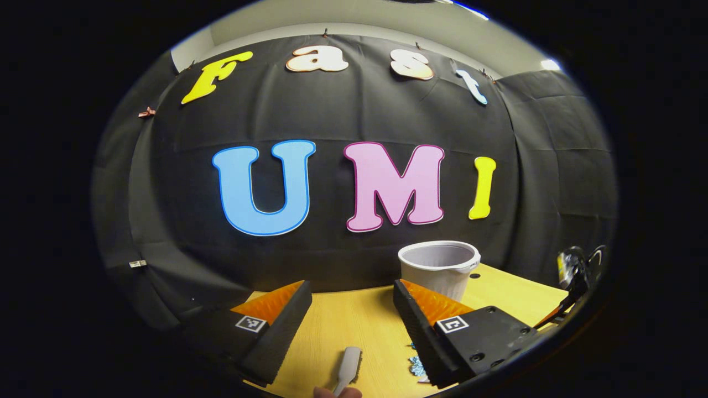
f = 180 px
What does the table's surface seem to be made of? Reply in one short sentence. It seems to be made of light-coloured wood.
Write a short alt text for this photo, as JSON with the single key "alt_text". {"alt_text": "Fisheye view of a two-jaw gripper over a table, facing a dark curtain with colourful letters on it"}
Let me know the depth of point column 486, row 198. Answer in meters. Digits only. 0.599
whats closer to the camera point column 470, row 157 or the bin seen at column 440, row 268 bin seen at column 440, row 268
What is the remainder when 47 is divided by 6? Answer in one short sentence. The remainder is 5.
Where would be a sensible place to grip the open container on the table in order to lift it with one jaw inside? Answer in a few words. By its rim
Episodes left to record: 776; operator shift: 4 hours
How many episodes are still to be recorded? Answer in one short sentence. There are 776 episodes left to record.
